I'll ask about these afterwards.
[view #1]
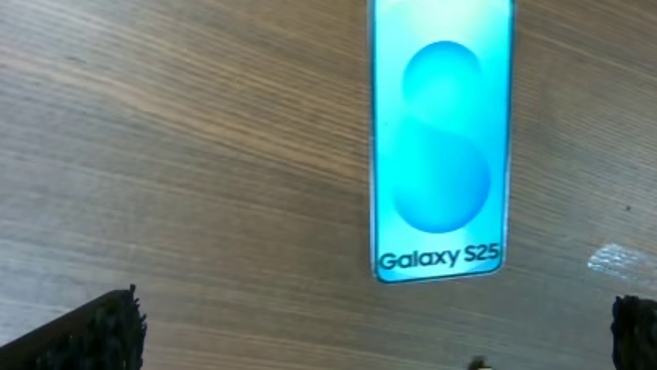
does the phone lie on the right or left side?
Right.
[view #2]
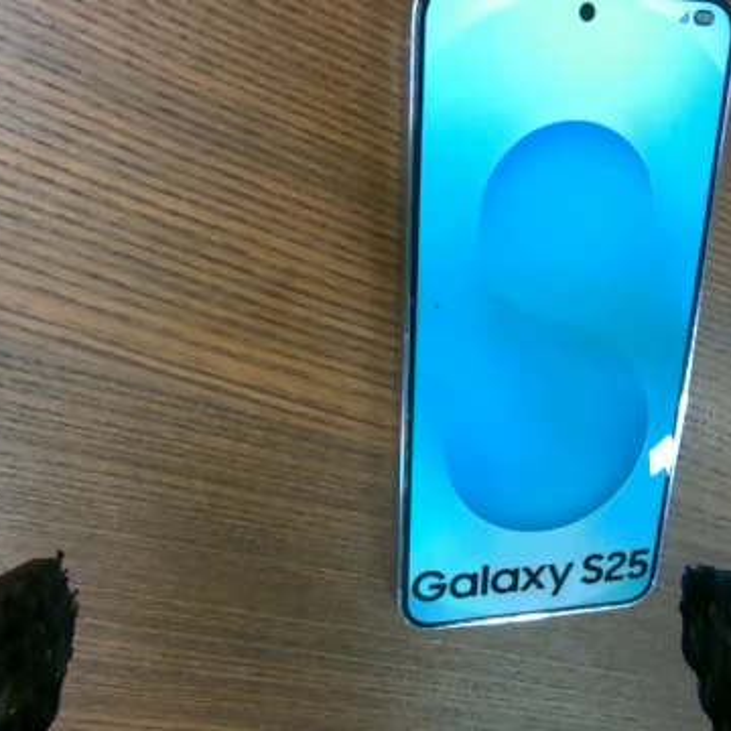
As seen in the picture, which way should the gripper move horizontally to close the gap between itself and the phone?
Right.
